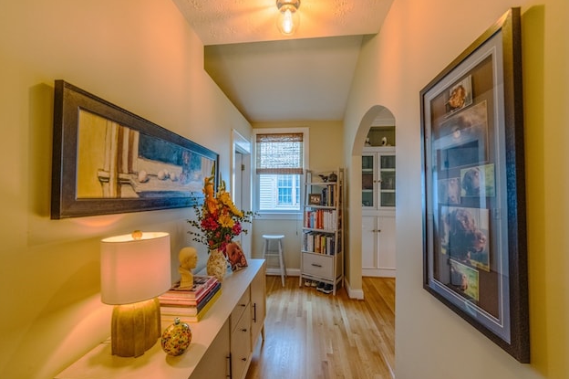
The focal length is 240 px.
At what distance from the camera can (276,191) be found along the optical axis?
13.5ft

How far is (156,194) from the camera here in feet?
4.37

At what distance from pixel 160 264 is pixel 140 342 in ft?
0.97

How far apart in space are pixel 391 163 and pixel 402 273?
2760mm

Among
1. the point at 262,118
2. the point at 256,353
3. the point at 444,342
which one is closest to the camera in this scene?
the point at 444,342

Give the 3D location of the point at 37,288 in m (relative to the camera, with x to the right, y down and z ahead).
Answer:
(-0.79, 0.31, 0.75)

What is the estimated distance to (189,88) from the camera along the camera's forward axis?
1809 millimetres

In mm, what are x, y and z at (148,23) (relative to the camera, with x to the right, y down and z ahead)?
(-761, -924, 1328)

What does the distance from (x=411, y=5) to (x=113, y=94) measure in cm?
159

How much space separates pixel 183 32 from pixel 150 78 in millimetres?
631

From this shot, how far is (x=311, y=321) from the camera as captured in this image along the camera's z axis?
2551 millimetres

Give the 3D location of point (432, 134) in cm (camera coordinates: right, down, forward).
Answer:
(65, -24, 107)

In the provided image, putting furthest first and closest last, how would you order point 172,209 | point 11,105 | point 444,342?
point 172,209
point 444,342
point 11,105

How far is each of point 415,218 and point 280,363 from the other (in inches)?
62.2

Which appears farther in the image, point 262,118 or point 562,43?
point 262,118

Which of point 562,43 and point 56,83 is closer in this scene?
point 562,43

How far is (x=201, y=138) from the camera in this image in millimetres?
2041

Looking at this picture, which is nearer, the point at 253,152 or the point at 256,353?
the point at 256,353

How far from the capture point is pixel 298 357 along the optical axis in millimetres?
1996

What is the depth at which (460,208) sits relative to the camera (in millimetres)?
867

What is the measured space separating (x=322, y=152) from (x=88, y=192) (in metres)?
3.45

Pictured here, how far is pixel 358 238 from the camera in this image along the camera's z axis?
316cm

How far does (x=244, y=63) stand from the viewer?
277 cm
